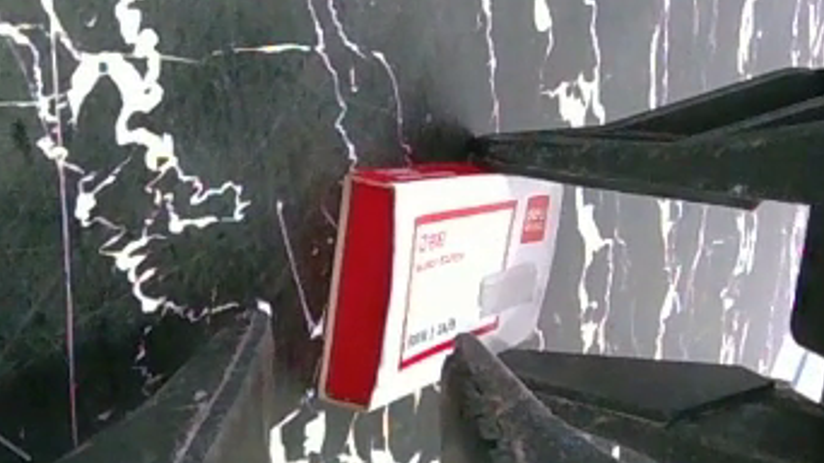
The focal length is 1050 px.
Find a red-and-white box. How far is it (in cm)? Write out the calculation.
Position in the image: (444, 254)
Edges: (426, 384), (457, 164)
Size in pixels = √((457 - 426)² + (384 - 164)²) = 222 px
Real size ≈ 4.0 cm
Distance from the camera = focal length × real size / size in pixels = 1050 × 4.0 / 222 = 18.9 cm
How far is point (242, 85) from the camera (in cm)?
14.6
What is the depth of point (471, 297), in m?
0.198
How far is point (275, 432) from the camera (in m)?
0.171
